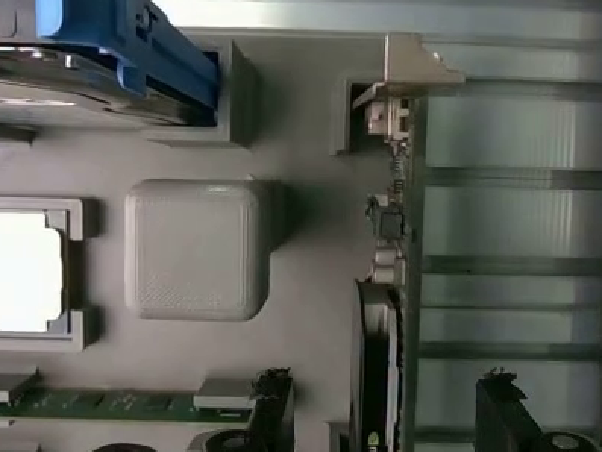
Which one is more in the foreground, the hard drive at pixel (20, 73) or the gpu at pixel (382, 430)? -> The hard drive
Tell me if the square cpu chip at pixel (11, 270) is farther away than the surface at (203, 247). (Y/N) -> Y
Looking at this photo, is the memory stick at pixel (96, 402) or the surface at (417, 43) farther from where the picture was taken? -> The memory stick at pixel (96, 402)
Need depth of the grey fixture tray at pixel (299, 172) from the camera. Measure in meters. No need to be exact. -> 0.26 m
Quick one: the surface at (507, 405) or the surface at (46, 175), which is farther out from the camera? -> The surface at (46, 175)
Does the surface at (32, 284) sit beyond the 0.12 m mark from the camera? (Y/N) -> Y
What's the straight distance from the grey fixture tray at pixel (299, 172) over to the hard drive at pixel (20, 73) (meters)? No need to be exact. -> 0.15 m
